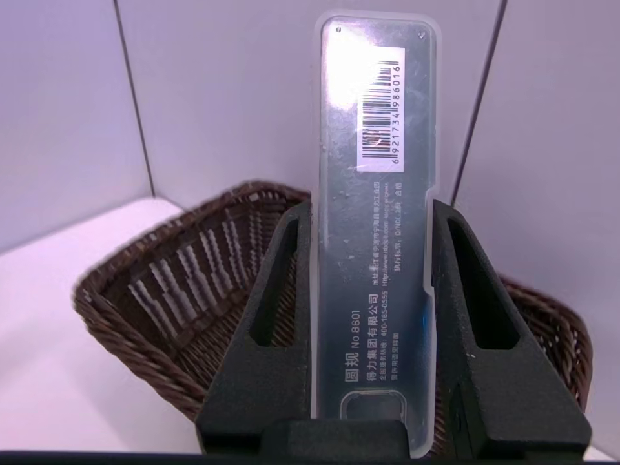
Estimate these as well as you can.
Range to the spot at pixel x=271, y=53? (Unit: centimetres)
Roughly 35.2 centimetres.
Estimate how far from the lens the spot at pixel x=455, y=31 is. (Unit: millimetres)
Roughly 251 millimetres.
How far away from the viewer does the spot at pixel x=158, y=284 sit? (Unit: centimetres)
Roughly 35.2 centimetres.
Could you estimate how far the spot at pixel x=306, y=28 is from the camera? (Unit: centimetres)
Roughly 32.2 centimetres.
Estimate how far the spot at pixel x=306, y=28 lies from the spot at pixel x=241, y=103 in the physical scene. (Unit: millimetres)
Roughly 106 millimetres.
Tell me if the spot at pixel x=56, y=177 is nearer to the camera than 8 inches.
No.
